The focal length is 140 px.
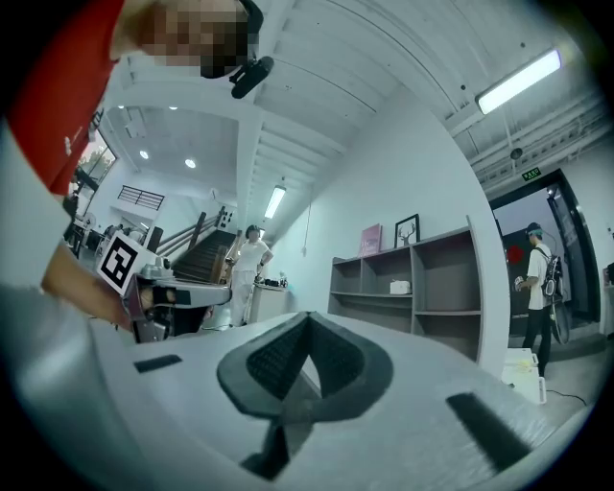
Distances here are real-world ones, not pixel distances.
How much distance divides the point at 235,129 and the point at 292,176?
1288mm

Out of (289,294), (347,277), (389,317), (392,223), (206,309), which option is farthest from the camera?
(289,294)

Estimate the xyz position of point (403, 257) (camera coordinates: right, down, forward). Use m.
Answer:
(0.503, 0.080, 0.684)

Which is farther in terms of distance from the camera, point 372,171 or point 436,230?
point 372,171

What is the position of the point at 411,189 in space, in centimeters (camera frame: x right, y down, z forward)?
(61.3, -31.6, 73.0)

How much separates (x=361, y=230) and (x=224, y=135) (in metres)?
2.743

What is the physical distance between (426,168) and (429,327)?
83.1 cm

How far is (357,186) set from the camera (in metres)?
1.281

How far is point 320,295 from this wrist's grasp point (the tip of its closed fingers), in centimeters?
138.0

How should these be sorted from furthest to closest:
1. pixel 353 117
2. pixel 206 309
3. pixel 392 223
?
1. pixel 353 117
2. pixel 392 223
3. pixel 206 309

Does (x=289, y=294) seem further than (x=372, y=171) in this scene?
Yes

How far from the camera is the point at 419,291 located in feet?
1.660

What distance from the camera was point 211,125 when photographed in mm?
1772

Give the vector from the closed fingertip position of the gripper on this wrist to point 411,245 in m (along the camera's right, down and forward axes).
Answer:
(0.453, -0.037, 0.446)

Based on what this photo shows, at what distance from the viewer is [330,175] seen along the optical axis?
75.58 inches

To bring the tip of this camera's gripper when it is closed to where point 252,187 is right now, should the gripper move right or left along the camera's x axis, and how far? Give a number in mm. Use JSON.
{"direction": "left", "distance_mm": 1183}

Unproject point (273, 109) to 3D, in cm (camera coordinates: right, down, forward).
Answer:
(-39.9, -153.7, 130.4)

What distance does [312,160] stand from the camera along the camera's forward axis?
6.858ft

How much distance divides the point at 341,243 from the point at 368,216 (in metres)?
0.377

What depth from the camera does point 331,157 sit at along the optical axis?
78.02 inches

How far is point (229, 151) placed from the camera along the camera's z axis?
2.327 metres

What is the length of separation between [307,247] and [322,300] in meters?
0.875

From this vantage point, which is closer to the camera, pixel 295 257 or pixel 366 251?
pixel 366 251

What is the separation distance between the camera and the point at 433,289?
510 millimetres

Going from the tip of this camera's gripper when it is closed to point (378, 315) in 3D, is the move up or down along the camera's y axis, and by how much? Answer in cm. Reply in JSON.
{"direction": "down", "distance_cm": 37.4}

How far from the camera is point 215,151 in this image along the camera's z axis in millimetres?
2333

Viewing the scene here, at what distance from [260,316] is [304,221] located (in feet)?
5.383
